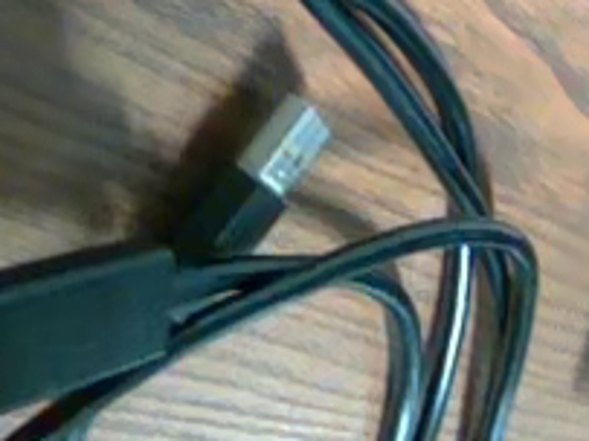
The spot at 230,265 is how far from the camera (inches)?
5.0 in
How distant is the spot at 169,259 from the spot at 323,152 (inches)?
1.9 in
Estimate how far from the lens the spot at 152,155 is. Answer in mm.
130 mm
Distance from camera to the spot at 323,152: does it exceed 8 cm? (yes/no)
yes
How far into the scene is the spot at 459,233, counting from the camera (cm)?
16.2 cm
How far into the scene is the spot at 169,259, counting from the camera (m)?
0.111 m
